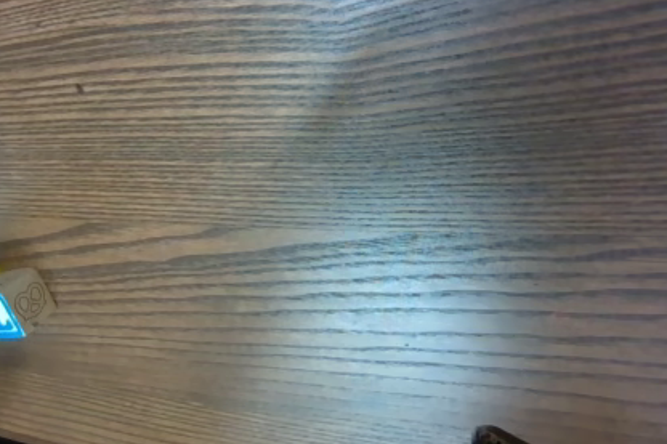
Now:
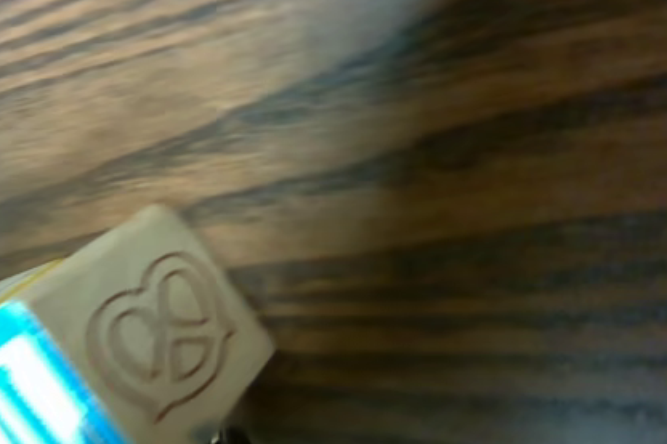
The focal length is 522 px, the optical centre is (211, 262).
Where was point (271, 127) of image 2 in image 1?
[50, 242]
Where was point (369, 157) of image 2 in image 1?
[69, 251]
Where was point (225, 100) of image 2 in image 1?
[40, 235]
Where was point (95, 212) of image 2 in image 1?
[7, 253]
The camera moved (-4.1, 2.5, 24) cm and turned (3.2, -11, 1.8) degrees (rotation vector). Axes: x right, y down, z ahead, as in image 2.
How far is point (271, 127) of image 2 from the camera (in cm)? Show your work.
Match in image 1: (50, 242)
Lens distortion: small
With the camera's turn undone = (50, 242) rotated by (-3.2, 11, -1.8) degrees = (155, 275)
Disparity in y = 275 - 127 = 148 px
Pixels from centre = 275 - 262 = 13 px
Depth = (focal length * move down - pixels from centre * move ahead) / disparity = (522 * 2.5 - 13 * 24) / 148 = (1305 - 312) / 148 = 993 / 148 = 6.7 cm
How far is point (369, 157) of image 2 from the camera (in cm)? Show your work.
Match in image 1: (69, 251)
Lens distortion: small
With the camera's turn undone = (69, 251) rotated by (-3.2, 11, -1.8) degrees = (173, 283)
Disparity in x = 173 - 369 = -196 px
Pixels from centre = 173 - 211 = -38 px
Depth = (focal length * move right - pixels from centre * move ahead) / disparity = (522 * (-4.1) - (-38) * 24) / (-196) = (-2140.2 - (-912)) / (-196) = -1228.2 / (-196) = 6.3 cm
